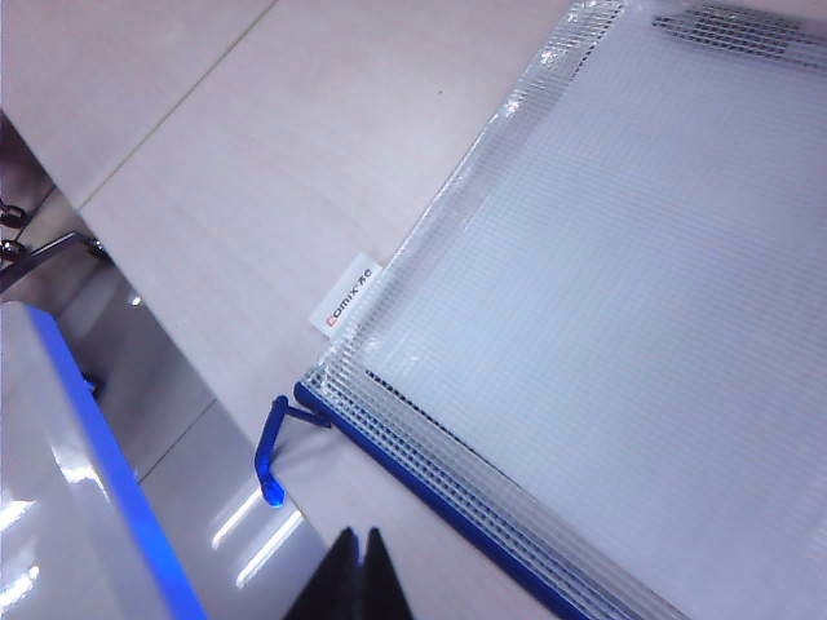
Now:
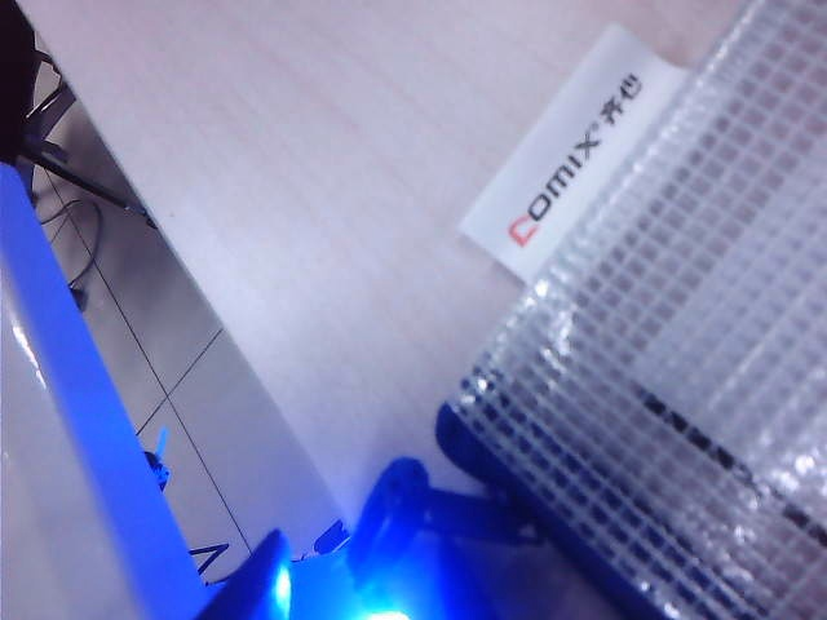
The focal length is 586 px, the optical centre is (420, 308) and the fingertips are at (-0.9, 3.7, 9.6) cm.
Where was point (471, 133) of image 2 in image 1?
[314, 287]
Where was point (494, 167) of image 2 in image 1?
[322, 299]
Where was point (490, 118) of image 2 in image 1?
[321, 282]
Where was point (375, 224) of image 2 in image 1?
[274, 322]
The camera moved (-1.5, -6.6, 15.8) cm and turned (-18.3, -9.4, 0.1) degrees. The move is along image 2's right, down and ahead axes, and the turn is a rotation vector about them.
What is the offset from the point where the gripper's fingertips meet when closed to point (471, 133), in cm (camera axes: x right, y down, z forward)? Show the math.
In image 1: (314, 287)
Lens distortion: small
Corrected for the turn = (314, 287) rotated by (18.3, 9.4, -0.1) degrees = (408, 92)
Shift in x = 408 − 471 = -63 px
Pixels from centre = 408 − 420 = -12 px
Depth = (focal length × move right − pixels from centre × move ahead) ÷ shift = (586 × (-1.5) − (-12) × 15.8) ÷ (-63) = (-879 − (-189.6)) ÷ (-63) = -689.4 ÷ (-63) = 10.9 cm
Right of the camera = (x − centre x) × depth ÷ focal length = (471 − 420) × 10.9 ÷ 586 = 0.9 cm
Down from the camera = (y − centre y) × depth ÷ focal length = (133 − 308) × 10.9 ÷ 586 = -3.3 cm
Offset = (right, down, depth) − fingertips = (0.9, -3.3, 10.9) − (-0.9, 3.7, 9.6) = (1.8, -7.0, 1.3) cm
Would the fingertips close on that exact spot? no
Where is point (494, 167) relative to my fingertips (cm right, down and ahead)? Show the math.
In image 1: (322, 299)
Lens distortion: small
Corrected for the turn = (322, 299) rotated by (18.3, 9.4, -0.1) degrees = (417, 105)
Shift in x = 417 − 494 = -77 px
Pixels from centre = 417 − 420 = -3 px
Depth = (focal length × move right − pixels from centre × move ahead) ÷ shift = (586 × (-1.5) − (-3) × 15.8) ÷ (-77) = (-879 − (-47.4)) ÷ (-77) = -831.6 ÷ (-77) = 10.8 cm
Right of the camera = (x − centre x) × depth ÷ focal length = (494 − 420) × 10.8 ÷ 586 = 1.4 cm
Down from the camera = (y − centre y) × depth ÷ focal length = (167 − 308) × 10.8 ÷ 586 = -2.6 cm
Offset = (right, down, depth) − fingertips = (1.4, -2.6, 10.8) − (-0.9, 3.7, 9.6) = (2.3, -6.3, 1.2) cm
Would the fingertips close on that exact spot? no
